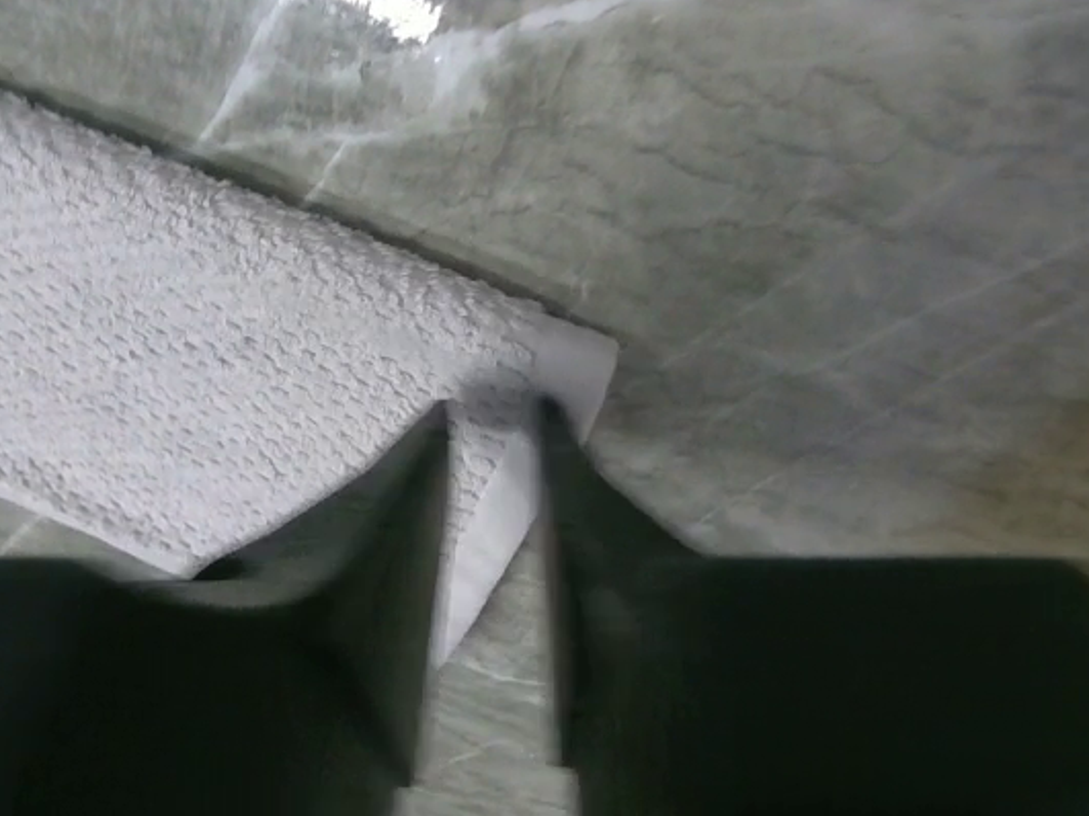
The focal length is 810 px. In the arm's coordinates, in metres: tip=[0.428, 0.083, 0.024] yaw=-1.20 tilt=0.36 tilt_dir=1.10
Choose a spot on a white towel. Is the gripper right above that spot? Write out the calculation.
White towel: pixel (156, 355)
Spot straight below the gripper: (503, 395)
Error right in the picture: about -0.076 m
Error up in the picture: about -0.003 m
Picture right, in the arm's axes = (cos(yaw), sin(yaw)) = (cos(-1.20), sin(-1.20)) = (0.362, -0.932)
Picture up, in the arm's axes = (-sin(yaw), cos(yaw)) = (0.932, 0.362)
Move = error right * picture right + error up * picture up = -0.076 * (0.362, -0.932) + (-0.003) * (0.932, 0.362) = (-0.030, 0.070) m
New position = tip + move = (0.428, 0.083) + (-0.030, 0.070) = (0.398, 0.153) m
Distance to move = sqrt((-0.030)^2 + 0.070^2) = 0.076 m
Lined up (within 0.02 m)? 0.076 >= 0.02, so no
